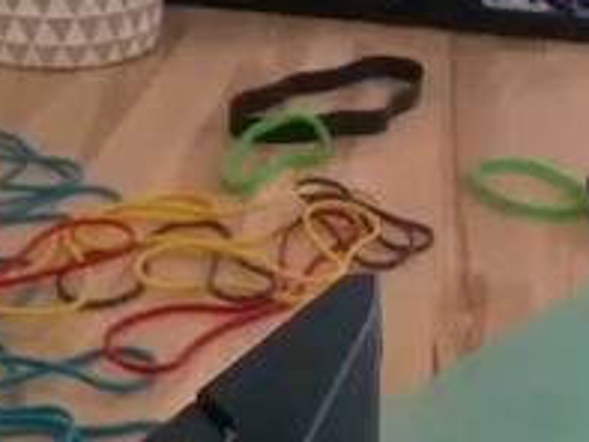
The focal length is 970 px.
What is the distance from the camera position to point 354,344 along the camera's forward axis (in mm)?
87

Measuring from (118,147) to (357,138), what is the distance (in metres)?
0.13

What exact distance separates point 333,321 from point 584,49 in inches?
25.93

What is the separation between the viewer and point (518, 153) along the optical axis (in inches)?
21.08

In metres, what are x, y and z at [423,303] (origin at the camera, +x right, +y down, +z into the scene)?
(0.054, 0.034, 0.404)

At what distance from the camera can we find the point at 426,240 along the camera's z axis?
0.45 meters

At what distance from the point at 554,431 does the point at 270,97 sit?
318 millimetres

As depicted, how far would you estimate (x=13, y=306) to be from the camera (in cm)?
39.5

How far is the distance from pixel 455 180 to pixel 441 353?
15.0cm

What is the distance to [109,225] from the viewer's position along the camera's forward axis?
1.472 ft

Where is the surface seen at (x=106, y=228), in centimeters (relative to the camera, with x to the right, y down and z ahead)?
(-8.1, 0.2, 44.6)

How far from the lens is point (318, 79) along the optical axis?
603mm

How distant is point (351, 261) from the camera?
16.90 inches

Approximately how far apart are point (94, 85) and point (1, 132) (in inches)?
3.23

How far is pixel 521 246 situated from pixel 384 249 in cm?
6.5

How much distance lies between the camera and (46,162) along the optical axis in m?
0.50

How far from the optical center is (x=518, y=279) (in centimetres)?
42.2

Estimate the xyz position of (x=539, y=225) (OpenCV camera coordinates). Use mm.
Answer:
(119, 2, 463)
